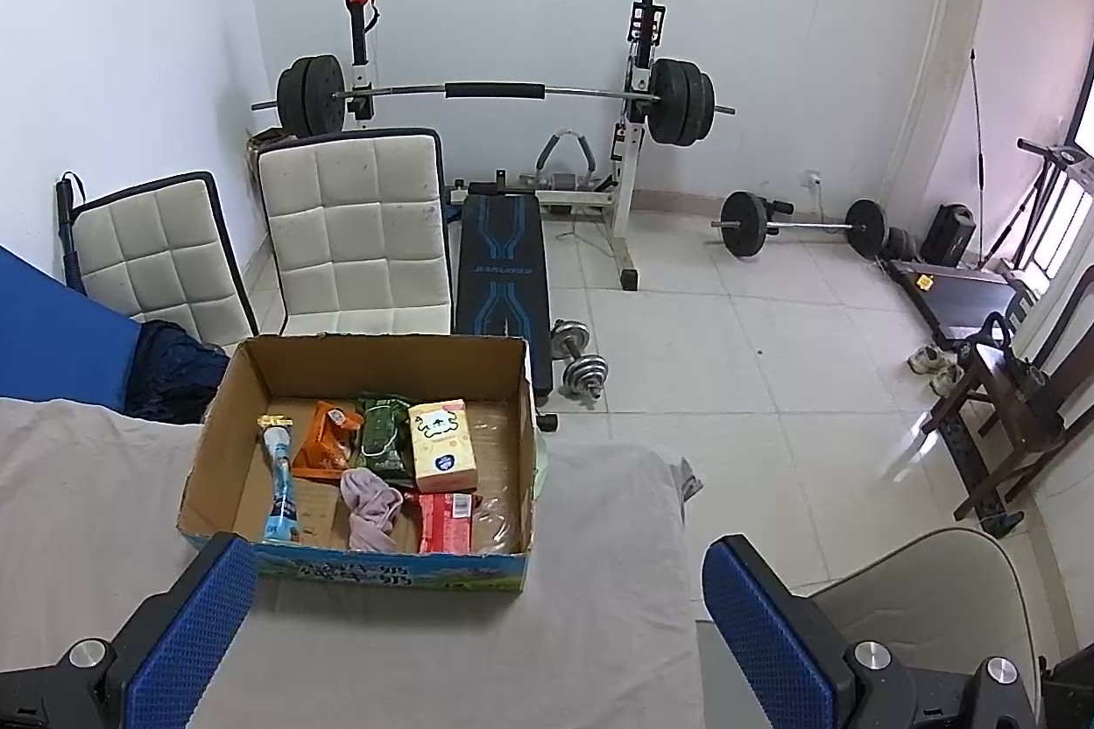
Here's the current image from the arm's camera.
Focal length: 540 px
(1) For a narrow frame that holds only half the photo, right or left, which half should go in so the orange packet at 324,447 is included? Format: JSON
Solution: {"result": "left"}
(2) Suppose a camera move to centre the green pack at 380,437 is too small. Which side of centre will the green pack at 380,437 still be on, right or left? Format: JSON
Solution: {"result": "left"}
